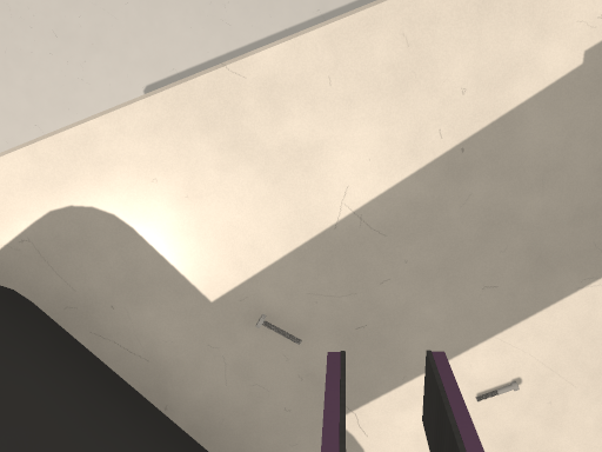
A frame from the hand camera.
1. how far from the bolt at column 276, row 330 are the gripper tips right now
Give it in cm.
12.1
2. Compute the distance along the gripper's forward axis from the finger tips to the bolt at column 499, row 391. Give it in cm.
10.4
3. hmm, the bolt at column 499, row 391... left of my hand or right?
right
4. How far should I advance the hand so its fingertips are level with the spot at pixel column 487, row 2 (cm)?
11.2
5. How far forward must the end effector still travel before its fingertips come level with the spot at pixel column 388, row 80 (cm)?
11.1
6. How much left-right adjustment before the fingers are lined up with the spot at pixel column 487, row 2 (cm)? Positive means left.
-5.2
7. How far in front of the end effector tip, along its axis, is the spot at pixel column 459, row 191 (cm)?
11.0
